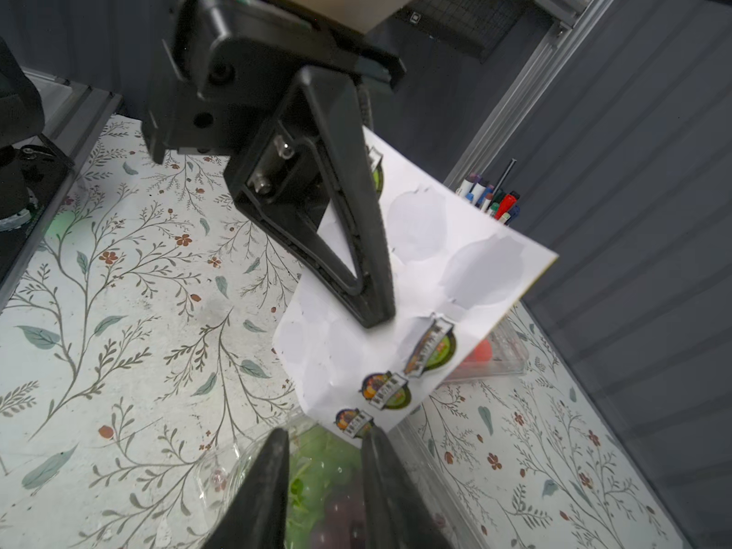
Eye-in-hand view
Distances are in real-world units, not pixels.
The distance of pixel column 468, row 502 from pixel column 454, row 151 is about 663 mm.
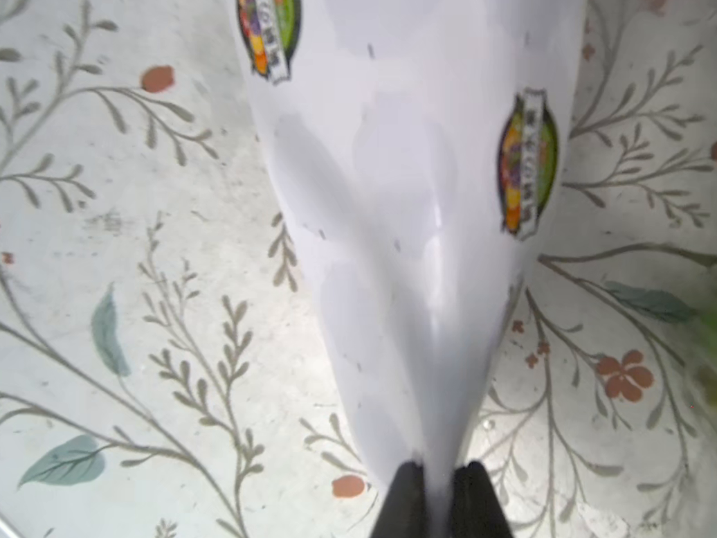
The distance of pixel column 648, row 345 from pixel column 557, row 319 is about 27 mm.
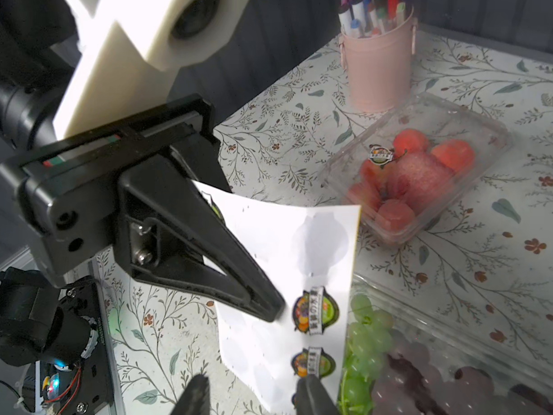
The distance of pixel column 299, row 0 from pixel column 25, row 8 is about 648 mm.
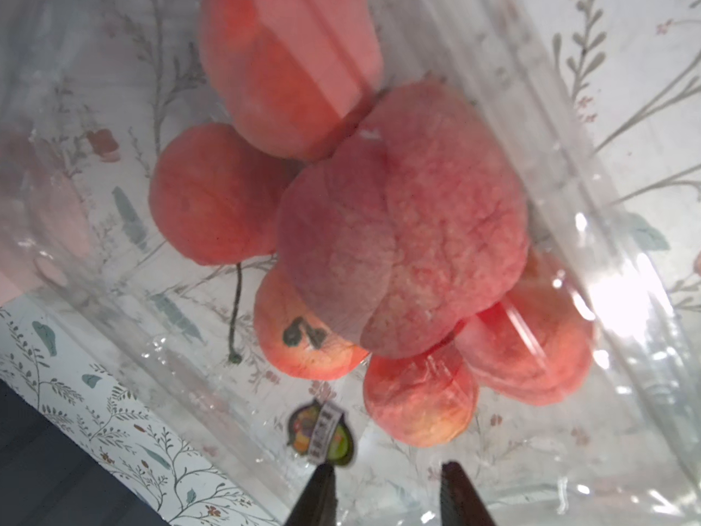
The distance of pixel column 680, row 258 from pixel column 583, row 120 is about 55 mm.
